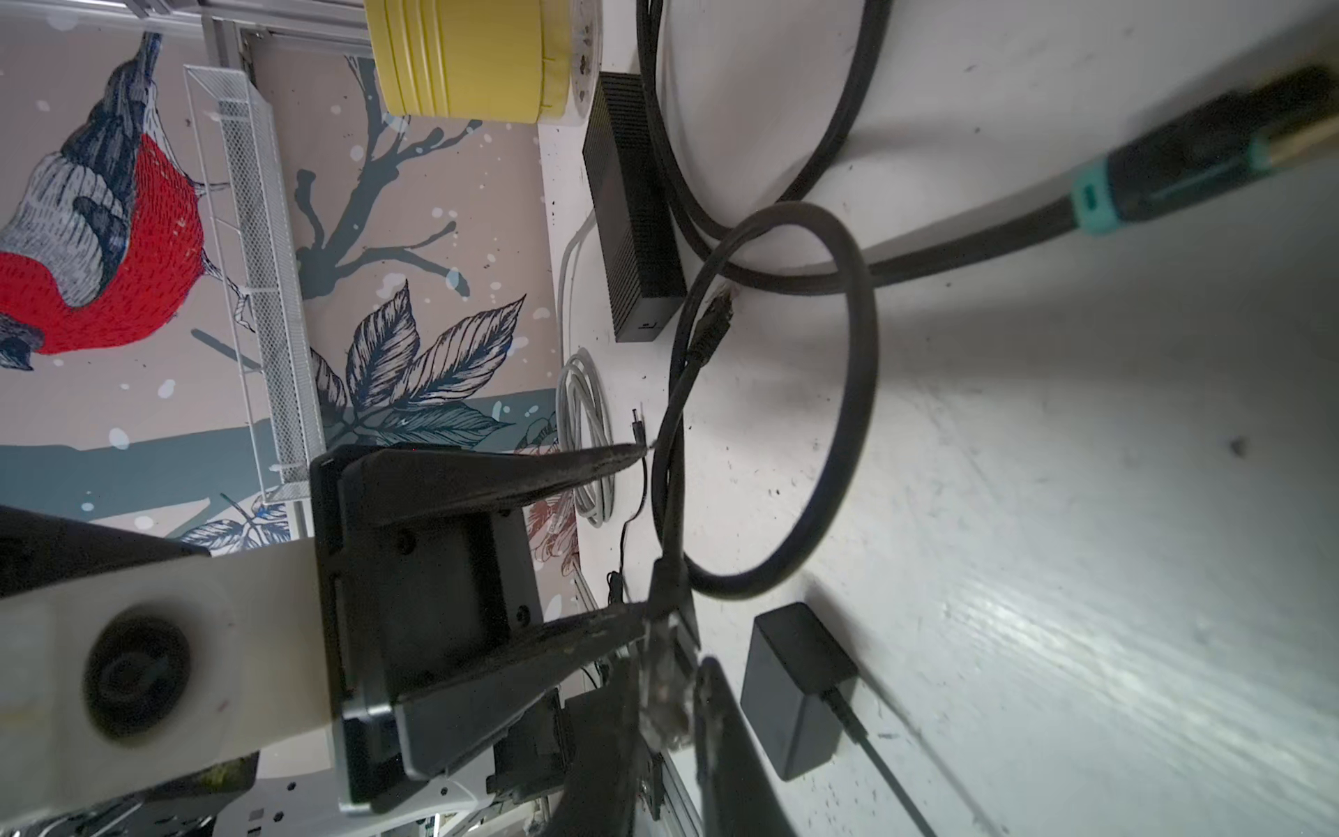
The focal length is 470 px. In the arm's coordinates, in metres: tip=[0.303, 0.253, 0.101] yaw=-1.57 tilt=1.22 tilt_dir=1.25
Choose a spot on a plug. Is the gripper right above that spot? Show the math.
Plug: pixel (664, 695)
Going straight down, the gripper lands at: (668, 679)
Gap right in the picture ≈ 0.000 m
Gap up in the picture ≈ -0.003 m
Picture right, in the arm's axes = (cos(yaw), sin(yaw)) = (cos(-1.57), sin(-1.57)) = (0.001, -1.000)
Picture up, in the arm's axes = (-sin(yaw), cos(yaw)) = (1.000, 0.001)
Move = gap right * picture right + gap up * picture up = 0.000 * (0.001, -1.000) + (-0.003) * (1.000, 0.001) = (-0.003, 0.000) m
New position = tip + move = (0.303, 0.253) + (-0.003, 0.000) = (0.300, 0.253) m
Length of the move = sqrt((-0.003)^2 + 0.000^2) = 0.003 m
Lined up (within 0.02 m)? 0.003 < 0.02, so yes
